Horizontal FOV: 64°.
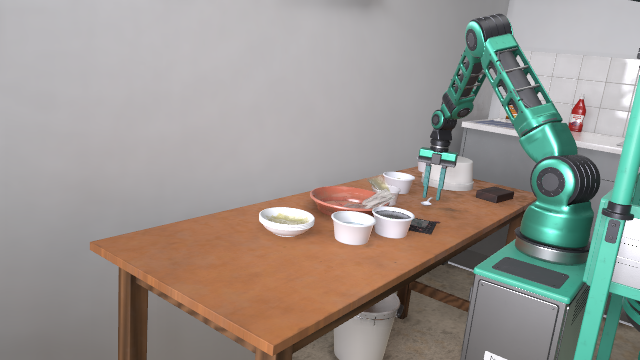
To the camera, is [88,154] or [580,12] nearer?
[88,154]

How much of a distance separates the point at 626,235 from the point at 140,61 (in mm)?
1184

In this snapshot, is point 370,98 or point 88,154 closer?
point 88,154

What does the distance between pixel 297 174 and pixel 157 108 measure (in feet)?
2.265

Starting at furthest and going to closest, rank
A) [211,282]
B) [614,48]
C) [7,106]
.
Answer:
[614,48] → [7,106] → [211,282]

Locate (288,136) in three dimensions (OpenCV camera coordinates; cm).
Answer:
(-11.6, -16.0, 187.8)

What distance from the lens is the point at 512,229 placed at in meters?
2.086

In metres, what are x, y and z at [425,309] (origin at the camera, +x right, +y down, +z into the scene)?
(0.539, 0.662, 2.602)

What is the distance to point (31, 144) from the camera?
1.170 m

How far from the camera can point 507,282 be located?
110.6cm

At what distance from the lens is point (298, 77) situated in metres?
1.848

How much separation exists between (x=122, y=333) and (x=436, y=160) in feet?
3.671

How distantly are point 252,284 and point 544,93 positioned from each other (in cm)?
87.5

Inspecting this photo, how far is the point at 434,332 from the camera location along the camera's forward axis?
2.386 meters

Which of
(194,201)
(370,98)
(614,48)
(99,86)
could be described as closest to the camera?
(99,86)

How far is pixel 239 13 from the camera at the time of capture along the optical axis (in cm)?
156.5

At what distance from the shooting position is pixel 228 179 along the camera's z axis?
1687mm

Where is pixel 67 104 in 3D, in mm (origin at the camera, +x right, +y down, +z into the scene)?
(-602, -180, 1214)

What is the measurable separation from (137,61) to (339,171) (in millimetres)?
1067

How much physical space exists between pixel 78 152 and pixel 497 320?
42.18 inches

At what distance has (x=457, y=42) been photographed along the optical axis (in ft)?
9.299

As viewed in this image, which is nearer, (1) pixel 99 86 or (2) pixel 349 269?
(2) pixel 349 269

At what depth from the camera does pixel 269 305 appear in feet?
3.136
